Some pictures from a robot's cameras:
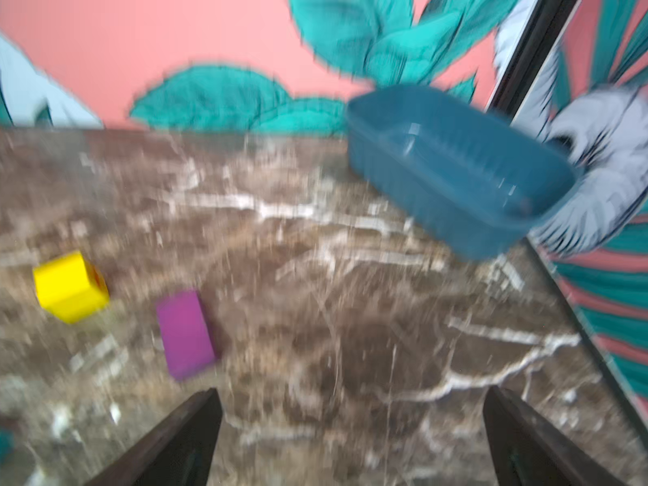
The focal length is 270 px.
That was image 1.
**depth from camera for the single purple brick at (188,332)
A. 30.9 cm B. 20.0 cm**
B. 20.0 cm

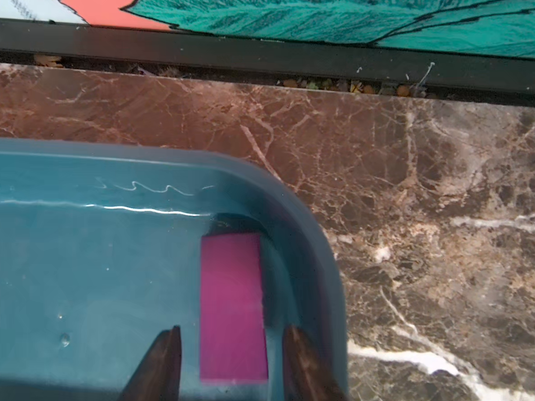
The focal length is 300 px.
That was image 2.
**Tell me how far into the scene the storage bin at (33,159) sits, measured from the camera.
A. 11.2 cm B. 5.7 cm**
A. 11.2 cm

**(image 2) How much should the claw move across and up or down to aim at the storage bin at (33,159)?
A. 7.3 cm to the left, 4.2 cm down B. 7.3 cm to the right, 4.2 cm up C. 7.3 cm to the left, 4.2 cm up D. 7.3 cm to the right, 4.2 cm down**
C. 7.3 cm to the left, 4.2 cm up

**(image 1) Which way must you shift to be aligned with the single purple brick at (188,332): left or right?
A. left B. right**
A. left

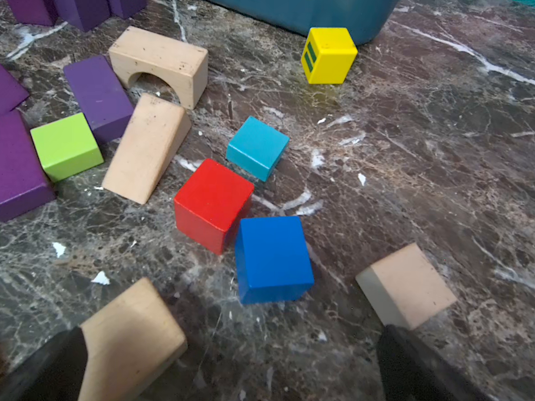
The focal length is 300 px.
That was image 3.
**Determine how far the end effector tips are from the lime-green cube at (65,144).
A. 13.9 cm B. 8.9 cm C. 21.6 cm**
A. 13.9 cm

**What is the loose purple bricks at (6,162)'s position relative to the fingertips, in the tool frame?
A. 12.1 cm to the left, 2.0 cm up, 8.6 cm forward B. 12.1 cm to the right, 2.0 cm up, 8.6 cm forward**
A. 12.1 cm to the left, 2.0 cm up, 8.6 cm forward

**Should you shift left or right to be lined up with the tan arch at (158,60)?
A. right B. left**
B. left

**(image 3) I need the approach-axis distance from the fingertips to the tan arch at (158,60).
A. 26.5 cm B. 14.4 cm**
B. 14.4 cm

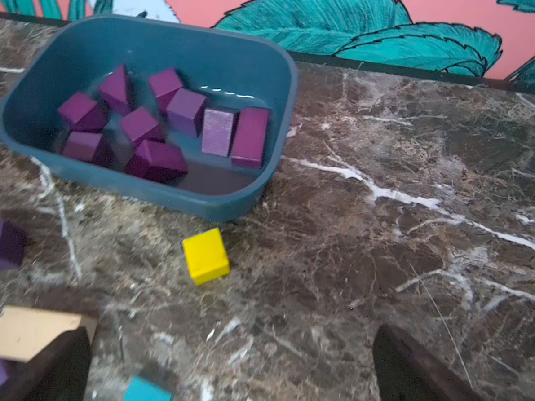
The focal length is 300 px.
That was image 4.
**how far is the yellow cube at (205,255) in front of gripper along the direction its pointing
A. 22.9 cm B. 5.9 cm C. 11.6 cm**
C. 11.6 cm

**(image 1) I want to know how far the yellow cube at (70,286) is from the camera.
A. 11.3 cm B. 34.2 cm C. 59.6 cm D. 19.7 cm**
D. 19.7 cm

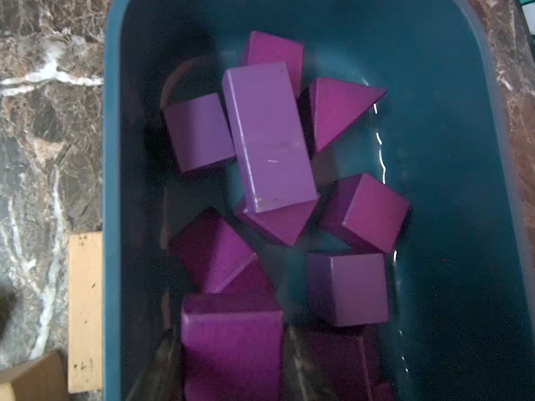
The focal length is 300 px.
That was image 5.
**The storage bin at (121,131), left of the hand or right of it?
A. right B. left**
B. left

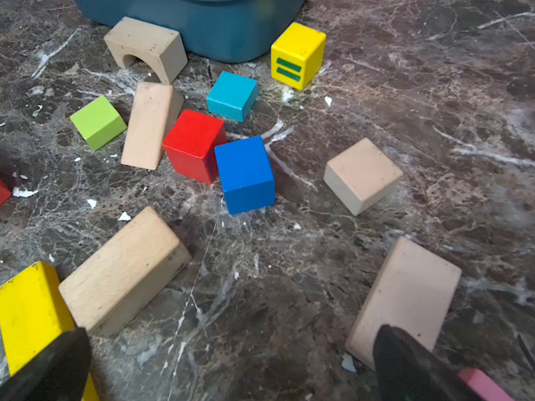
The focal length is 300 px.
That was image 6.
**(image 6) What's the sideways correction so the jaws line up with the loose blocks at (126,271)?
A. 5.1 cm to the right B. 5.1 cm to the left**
B. 5.1 cm to the left

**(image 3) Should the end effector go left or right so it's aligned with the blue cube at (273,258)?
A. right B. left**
A. right

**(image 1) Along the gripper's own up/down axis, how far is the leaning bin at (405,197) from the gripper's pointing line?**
0.3 cm up.

